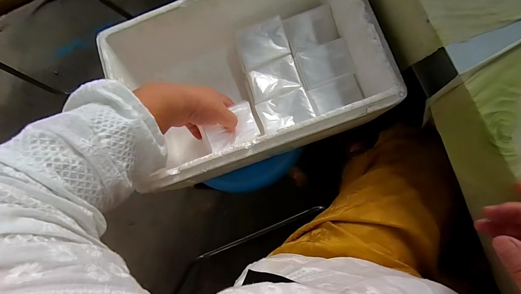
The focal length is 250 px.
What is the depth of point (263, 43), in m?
0.444
